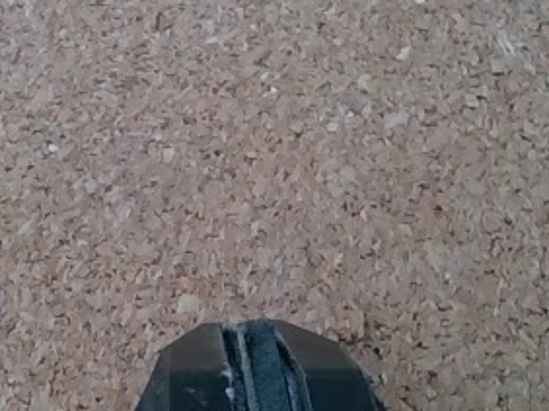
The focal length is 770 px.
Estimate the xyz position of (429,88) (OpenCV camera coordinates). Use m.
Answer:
(0.024, -0.018, 0.129)

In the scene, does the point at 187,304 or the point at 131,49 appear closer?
the point at 187,304

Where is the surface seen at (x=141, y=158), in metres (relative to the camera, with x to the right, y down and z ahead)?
(-0.021, -0.007, 0.121)

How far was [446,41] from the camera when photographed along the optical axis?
134 millimetres

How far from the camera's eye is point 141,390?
0.101 metres

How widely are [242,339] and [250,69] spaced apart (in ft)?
0.185

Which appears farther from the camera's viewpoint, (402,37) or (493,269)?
(402,37)

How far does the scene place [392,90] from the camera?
129mm

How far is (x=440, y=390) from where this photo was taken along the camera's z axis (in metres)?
0.103

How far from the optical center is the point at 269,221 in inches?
4.55

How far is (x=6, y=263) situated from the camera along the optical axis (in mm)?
110

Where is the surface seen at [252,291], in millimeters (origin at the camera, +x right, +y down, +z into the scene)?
(-3, 12, 110)

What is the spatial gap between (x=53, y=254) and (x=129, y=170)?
0.018 m

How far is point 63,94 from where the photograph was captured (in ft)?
0.417

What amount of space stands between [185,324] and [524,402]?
46 millimetres

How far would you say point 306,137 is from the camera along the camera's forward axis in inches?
4.87

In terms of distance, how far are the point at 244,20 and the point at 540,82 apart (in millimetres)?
49

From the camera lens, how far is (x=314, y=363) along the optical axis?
8.3 centimetres

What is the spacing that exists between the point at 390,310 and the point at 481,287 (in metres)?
0.013
